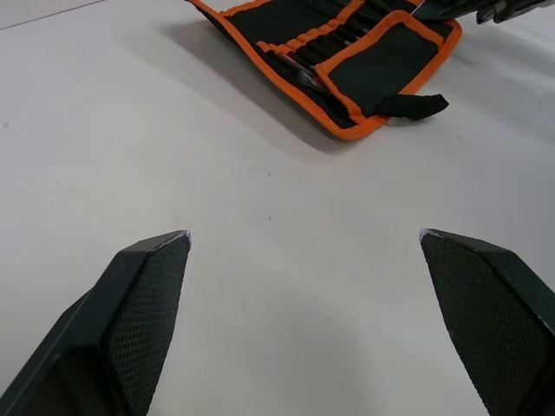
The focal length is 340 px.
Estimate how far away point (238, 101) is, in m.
0.211
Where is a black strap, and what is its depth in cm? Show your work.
Pixel: (414, 105)
Opposite edges: (412, 120), (413, 94)
Apparent size = √((413 − 412)² + (120 − 94)²) = 26 px
Real size ≈ 1.6 cm
Depth = focal length × real size / apparent size = 340 × 1.6 / 26 = 20.9 cm
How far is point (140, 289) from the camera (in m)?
0.067
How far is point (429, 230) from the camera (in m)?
0.098
